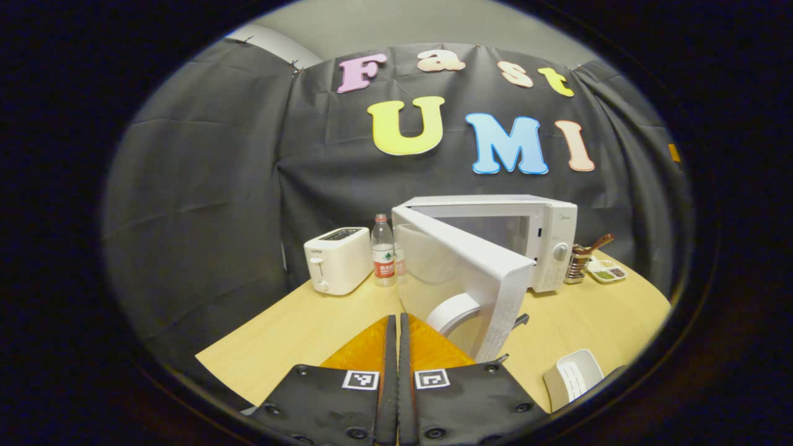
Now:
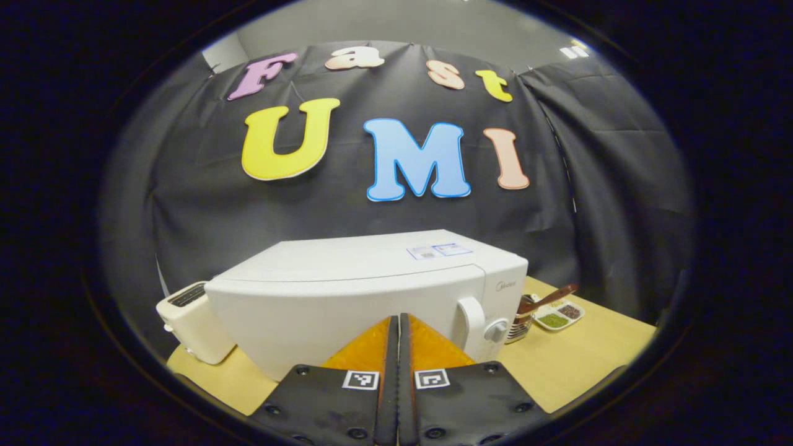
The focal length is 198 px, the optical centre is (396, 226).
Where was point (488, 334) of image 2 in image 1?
[556, 253]
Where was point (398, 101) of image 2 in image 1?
[485, 98]
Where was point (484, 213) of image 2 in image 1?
[559, 188]
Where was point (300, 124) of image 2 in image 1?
[417, 116]
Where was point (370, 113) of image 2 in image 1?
[466, 107]
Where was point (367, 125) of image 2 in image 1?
[467, 118]
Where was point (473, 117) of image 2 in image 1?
[545, 111]
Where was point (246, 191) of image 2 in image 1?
[376, 163]
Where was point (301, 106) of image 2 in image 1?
[414, 102]
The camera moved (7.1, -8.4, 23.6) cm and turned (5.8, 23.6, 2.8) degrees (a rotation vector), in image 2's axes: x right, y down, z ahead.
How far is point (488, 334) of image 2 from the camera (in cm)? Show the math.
In image 1: (556, 253)
Lens distortion: too large to triangulate
Depth by eye ≈ 22.9 cm
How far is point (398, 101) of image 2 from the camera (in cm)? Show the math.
In image 1: (485, 98)
Lens distortion: too large to triangulate
Depth by eye ≈ 60.2 cm
